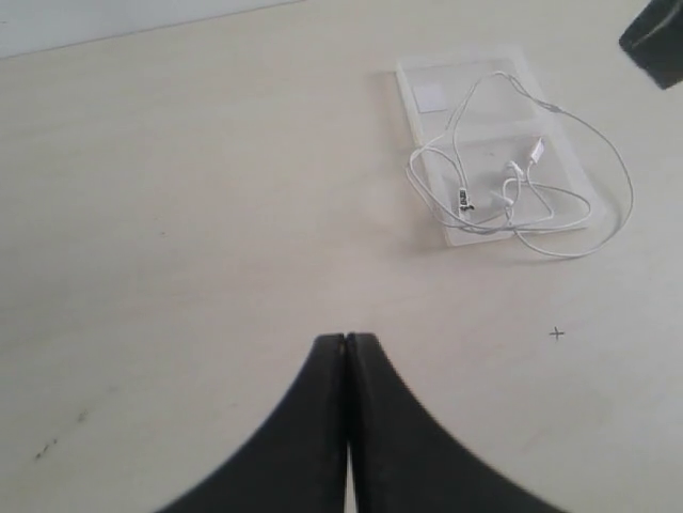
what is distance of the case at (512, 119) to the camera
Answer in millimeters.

449 millimeters

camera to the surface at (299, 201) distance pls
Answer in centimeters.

40.2 centimeters

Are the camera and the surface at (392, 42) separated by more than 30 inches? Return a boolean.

False

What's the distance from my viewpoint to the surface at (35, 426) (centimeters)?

31.5 centimeters

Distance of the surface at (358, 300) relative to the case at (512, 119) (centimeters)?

21.6 centimeters

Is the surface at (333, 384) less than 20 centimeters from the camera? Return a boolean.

True

